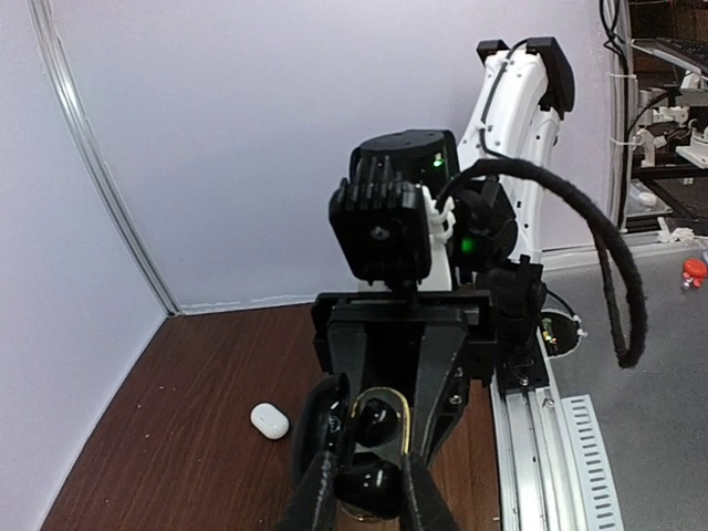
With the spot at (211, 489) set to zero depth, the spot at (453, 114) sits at twelve centimetres.
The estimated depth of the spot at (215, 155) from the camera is sixty-three centimetres.
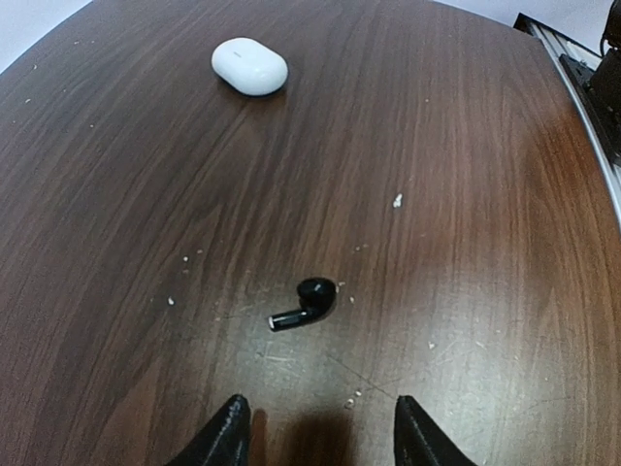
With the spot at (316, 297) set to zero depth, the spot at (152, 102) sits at seven centimetres.
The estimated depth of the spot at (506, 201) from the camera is eighteen centimetres.
